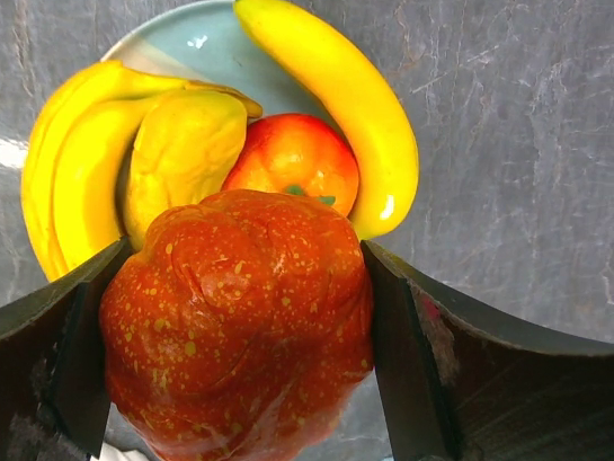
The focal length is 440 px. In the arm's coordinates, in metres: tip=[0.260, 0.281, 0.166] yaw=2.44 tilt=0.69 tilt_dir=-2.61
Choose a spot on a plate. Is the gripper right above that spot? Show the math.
Plate: pixel (186, 43)
Going straight down, the gripper lands at: (245, 257)
Offset right in the image ≈ 0.001 m
Offset up in the image ≈ 0.084 m
Image right, in the arm's axes = (cos(yaw), sin(yaw)) = (cos(2.44), sin(2.44)) = (-0.764, 0.645)
Image up, in the arm's axes = (-sin(yaw), cos(yaw)) = (-0.645, -0.764)
Move = offset right × image right + offset up × image up = 0.001 × (-0.764, 0.645) + 0.084 × (-0.645, -0.764) = (-0.055, -0.064) m
New position = tip + move = (0.260, 0.281) + (-0.055, -0.064) = (0.205, 0.217) m
Distance to move = √((-0.055)² + (-0.064)²) = 0.084 m
Lined up (within 0.02 m)? 0.084 ≥ 0.02, so no
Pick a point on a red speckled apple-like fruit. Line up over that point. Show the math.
Red speckled apple-like fruit: pixel (242, 319)
Going straight down, the gripper lands at: (245, 257)
Offset right in the image ≈ -0.014 m
Offset up in the image ≈ 0.005 m, after correcting for the viewing angle (in raw pixels, the point is below the landing spot)
Image right, in the arm's axes = (cos(yaw), sin(yaw)) = (cos(2.44), sin(2.44)) = (-0.764, 0.645)
Image up, in the arm's axes = (-sin(yaw), cos(yaw)) = (-0.645, -0.764)
Move = offset right × image right + offset up × image up = -0.014 × (-0.764, 0.645) + 0.005 × (-0.645, -0.764) = (0.007, -0.013) m
New position = tip + move = (0.260, 0.281) + (0.007, -0.013) = (0.267, 0.268) m
Distance to move = √(0.007² + (-0.013)²) = 0.015 m
Lined up already (within 0.02 m)? 0.015 < 0.02, so yes
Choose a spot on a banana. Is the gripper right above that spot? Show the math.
Banana: pixel (344, 105)
Going straight down, the gripper lands at: (245, 257)
Offset right in the image ≈ 0.073 m
Offset up in the image ≈ 0.049 m
Image right, in the arm's axes = (cos(yaw), sin(yaw)) = (cos(2.44), sin(2.44)) = (-0.764, 0.645)
Image up, in the arm's axes = (-sin(yaw), cos(yaw)) = (-0.645, -0.764)
Move = offset right × image right + offset up × image up = 0.073 × (-0.764, 0.645) + 0.049 × (-0.645, -0.764) = (-0.087, 0.010) m
New position = tip + move = (0.260, 0.281) + (-0.087, 0.010) = (0.173, 0.291) m
Distance to move = √((-0.087)² + 0.010²) = 0.088 m
Lined up (within 0.02 m)? 0.088 ≥ 0.02, so no
